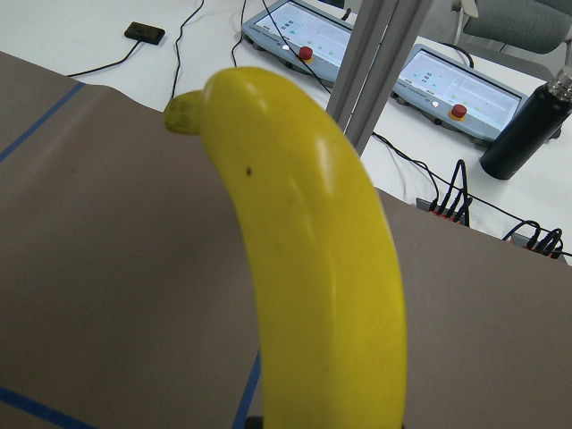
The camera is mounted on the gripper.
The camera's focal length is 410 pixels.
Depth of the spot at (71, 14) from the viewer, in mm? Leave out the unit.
919
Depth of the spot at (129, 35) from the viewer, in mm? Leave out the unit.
903
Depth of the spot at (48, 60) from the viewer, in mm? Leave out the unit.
818
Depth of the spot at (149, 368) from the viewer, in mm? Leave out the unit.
411
